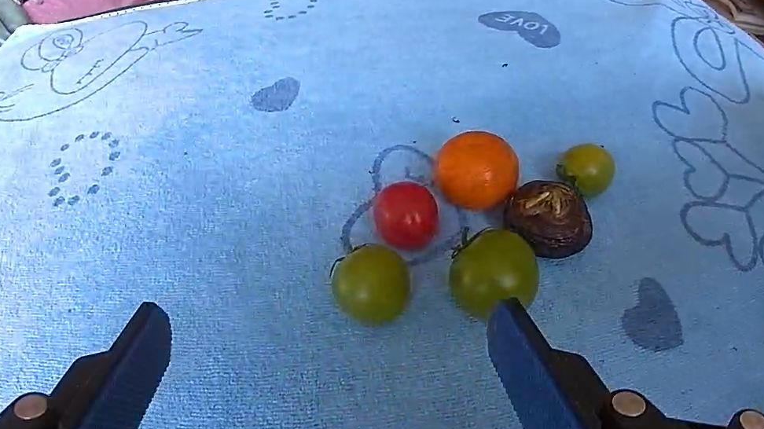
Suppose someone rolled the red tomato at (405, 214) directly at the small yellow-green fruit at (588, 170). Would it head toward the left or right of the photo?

right

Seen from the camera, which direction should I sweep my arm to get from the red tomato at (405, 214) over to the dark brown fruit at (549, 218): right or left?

right

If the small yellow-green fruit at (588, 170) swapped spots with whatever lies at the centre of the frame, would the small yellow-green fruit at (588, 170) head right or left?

left

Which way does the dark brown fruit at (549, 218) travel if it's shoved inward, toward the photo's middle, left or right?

left

